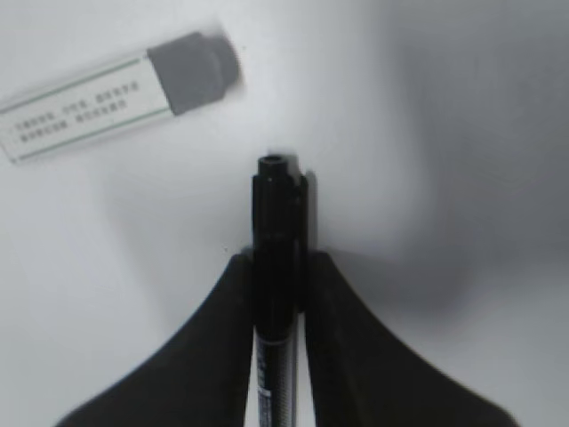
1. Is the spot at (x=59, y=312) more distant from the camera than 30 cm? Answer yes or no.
No
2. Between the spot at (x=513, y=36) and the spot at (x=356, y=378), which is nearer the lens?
spot at (x=356, y=378)
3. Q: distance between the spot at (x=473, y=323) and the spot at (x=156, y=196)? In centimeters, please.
9.0
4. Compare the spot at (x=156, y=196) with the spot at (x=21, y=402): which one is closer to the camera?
spot at (x=156, y=196)
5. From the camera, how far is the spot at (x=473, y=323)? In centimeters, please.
11.7
